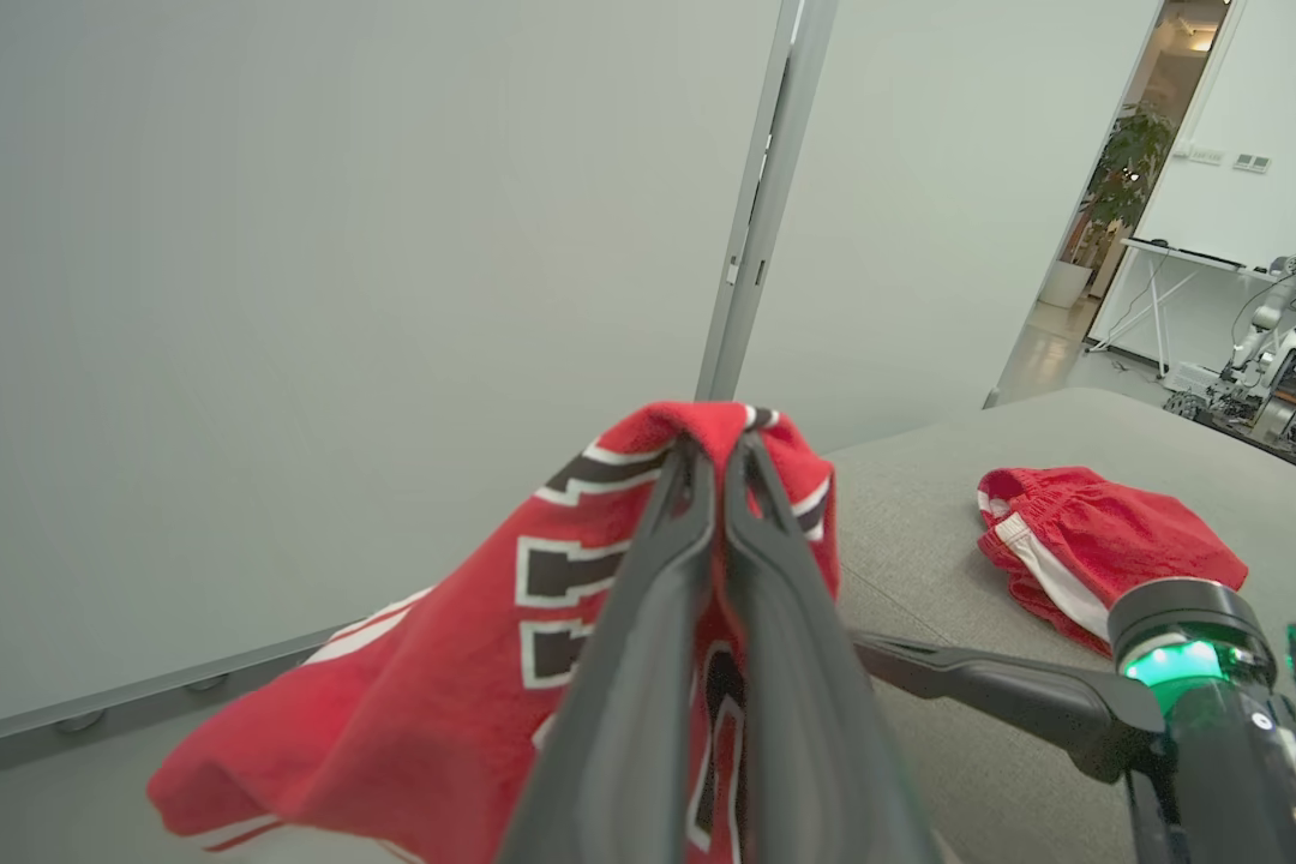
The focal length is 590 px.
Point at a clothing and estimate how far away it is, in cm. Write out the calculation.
Location: (1086, 538)
Opposite edges: (1062, 633), (1132, 488)
Size in pixels = √((1132 - 1062)² + (633 - 488)²) = 161 px
Real size ≈ 12.0 cm
Depth = focal length × real size / size in pixels = 590 × 12.0 / 161 = 44.0 cm
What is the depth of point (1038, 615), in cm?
43.3
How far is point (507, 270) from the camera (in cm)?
57.0
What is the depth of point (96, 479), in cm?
42.7
